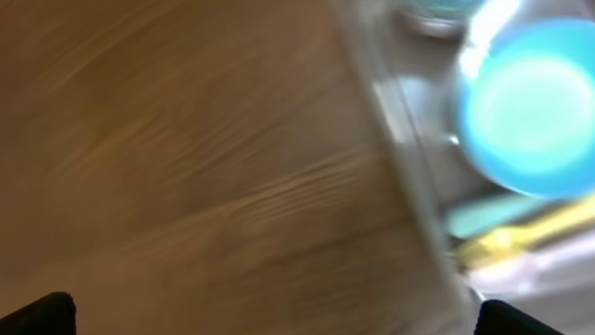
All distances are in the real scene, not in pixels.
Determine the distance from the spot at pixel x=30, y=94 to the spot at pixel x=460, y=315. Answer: ~0.530 metres
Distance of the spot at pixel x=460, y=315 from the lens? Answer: ~0.363 metres
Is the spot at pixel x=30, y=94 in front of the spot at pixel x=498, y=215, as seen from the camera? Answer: nope
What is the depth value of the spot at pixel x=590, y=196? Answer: ~0.331 metres
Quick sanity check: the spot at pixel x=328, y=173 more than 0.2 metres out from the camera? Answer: yep
